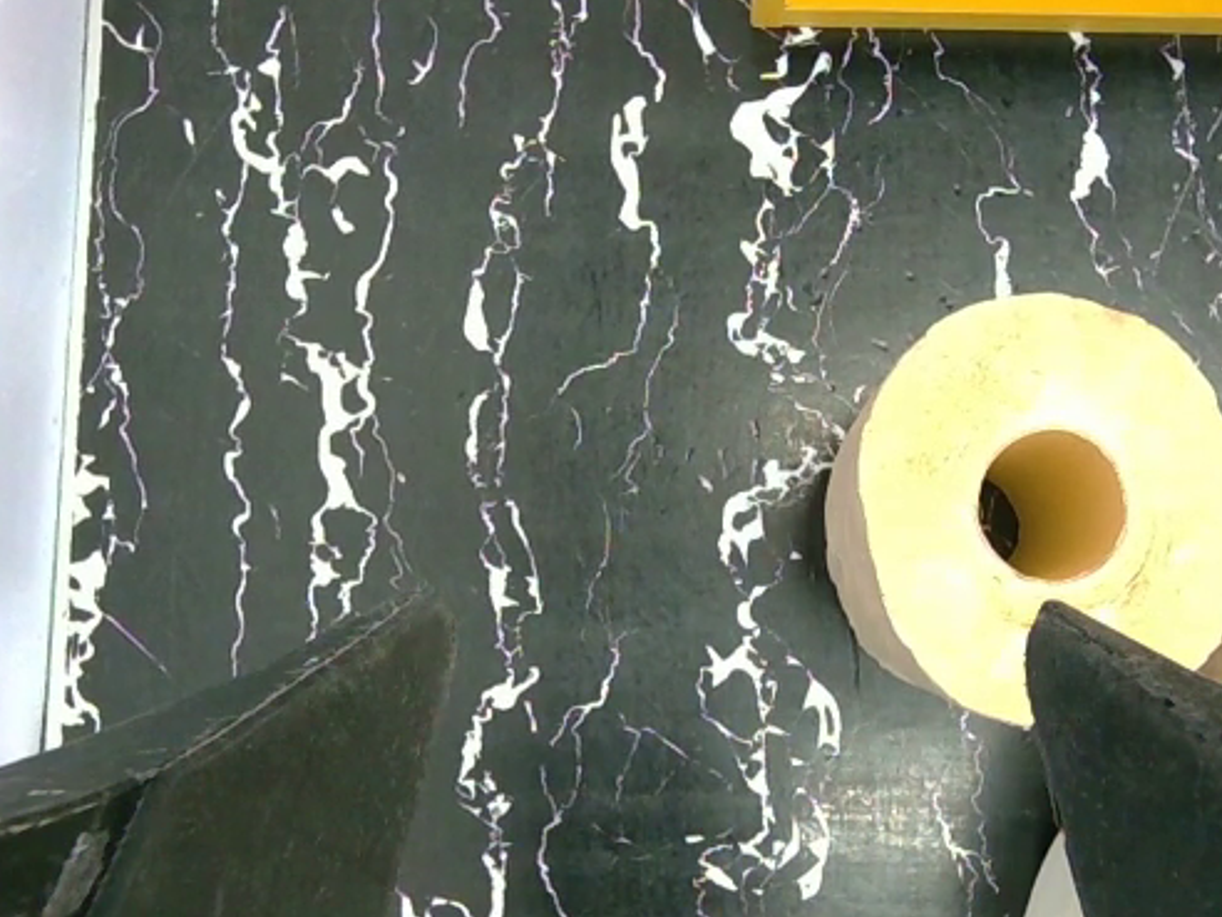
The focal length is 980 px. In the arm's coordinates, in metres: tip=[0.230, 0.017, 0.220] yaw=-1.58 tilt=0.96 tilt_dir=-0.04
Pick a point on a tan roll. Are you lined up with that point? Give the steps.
Tan roll: pixel (1056, 401)
Spot straight below the gripper: (716, 598)
Gap right in the picture ≈ 0.089 m
Gap up in the picture ≈ 0.054 m
Picture right, in the arm's axes = (cos(yaw), sin(yaw)) = (cos(-1.58), sin(-1.58)) = (-0.009, -1.000)
Picture up, in the arm's axes = (-sin(yaw), cos(yaw)) = (1.000, -0.009)
Move = gap right × picture right + gap up × picture up = 0.089 × (-0.009, -1.000) + 0.054 × (1.000, -0.009) = (0.053, -0.089) m
Target = tip + move = (0.230, 0.017) + (0.053, -0.089) = (0.283, -0.072) m
Length of the move = √(0.053² + (-0.089)²) = 0.104 m
Lined up (within 0.02 m)? 0.104 ≥ 0.02, so no
